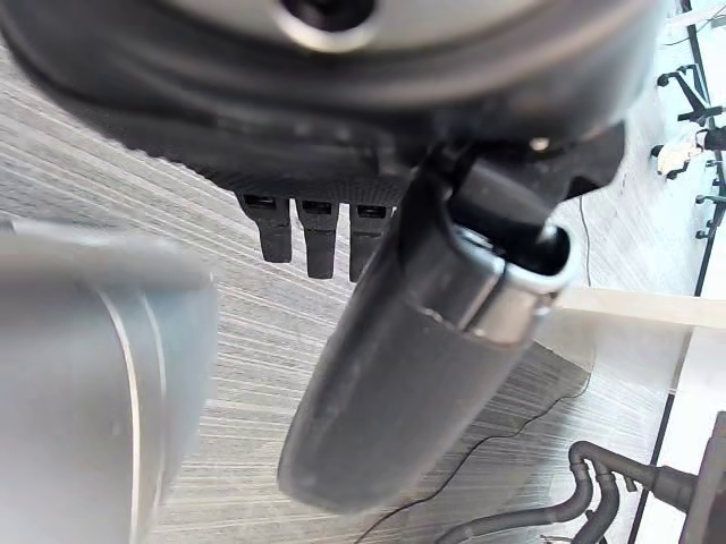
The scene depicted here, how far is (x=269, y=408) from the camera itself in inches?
27.53

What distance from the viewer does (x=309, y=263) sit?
17.5 centimetres

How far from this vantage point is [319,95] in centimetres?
4.5

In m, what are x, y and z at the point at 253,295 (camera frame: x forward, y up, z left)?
(0.654, -0.021, 0.235)

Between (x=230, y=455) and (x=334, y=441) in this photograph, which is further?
(x=230, y=455)

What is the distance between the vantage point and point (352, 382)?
6.4cm

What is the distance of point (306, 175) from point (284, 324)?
2.191ft

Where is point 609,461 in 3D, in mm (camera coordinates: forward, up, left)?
(1034, -542, -710)

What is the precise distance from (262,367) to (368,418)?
670 mm

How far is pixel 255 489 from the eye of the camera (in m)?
0.703

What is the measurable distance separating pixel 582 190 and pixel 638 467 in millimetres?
1214

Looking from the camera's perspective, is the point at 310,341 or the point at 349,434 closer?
the point at 349,434

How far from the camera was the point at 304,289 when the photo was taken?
71.8cm

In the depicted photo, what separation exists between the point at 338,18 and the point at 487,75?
0.062 feet

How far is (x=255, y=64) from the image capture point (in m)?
0.043

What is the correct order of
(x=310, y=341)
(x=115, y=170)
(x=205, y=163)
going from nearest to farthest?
(x=205, y=163), (x=115, y=170), (x=310, y=341)

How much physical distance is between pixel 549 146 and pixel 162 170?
0.640m

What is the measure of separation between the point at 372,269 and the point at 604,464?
134.1cm

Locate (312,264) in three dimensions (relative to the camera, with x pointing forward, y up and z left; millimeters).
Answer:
(174, 10, 33)

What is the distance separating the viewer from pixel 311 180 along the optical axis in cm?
7.7

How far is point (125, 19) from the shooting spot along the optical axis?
3.9 centimetres

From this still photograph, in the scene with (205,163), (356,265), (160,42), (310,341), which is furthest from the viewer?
(310,341)

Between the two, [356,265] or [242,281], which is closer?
[356,265]
